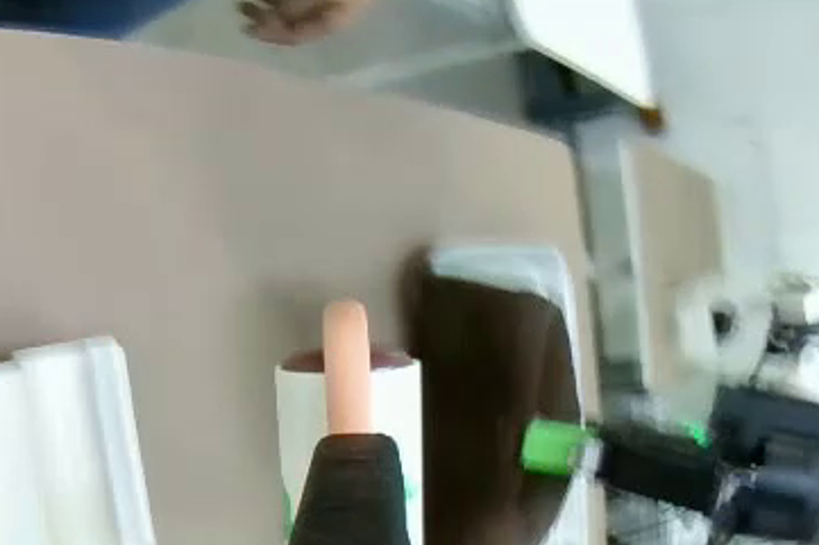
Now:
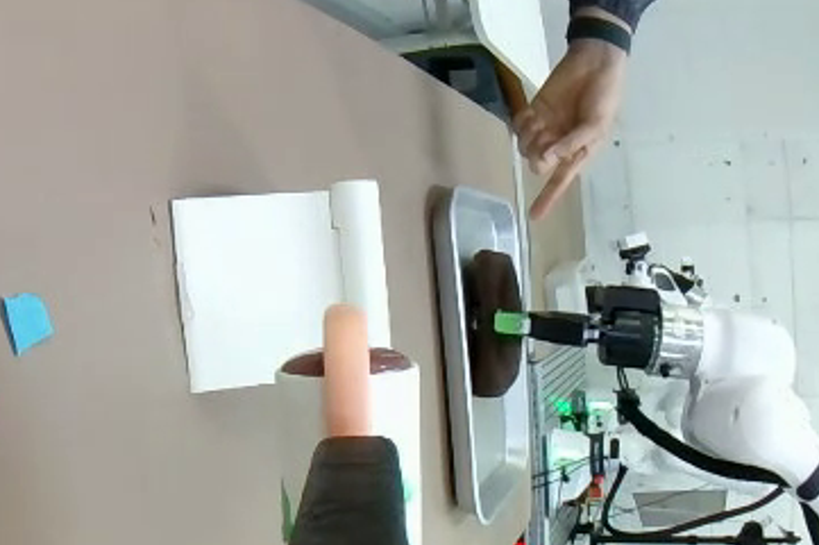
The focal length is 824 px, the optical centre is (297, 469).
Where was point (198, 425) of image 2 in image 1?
out of view
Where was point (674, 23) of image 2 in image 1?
[802, 1]
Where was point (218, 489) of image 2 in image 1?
out of view
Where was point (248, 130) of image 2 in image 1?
out of view
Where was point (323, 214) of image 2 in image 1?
[20, 396]
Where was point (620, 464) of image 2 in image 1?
hidden
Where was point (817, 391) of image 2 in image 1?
out of view
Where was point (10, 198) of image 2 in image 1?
out of view
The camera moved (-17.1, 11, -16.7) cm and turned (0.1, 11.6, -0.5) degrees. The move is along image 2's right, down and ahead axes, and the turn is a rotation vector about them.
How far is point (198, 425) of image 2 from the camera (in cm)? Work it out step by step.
In image 1: out of view, so can't triangulate
Depth ≈ 43.9 cm
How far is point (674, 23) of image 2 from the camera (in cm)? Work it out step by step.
In image 1: (802, 1)
Lens distortion: too large to triangulate
Depth ≈ 322.4 cm
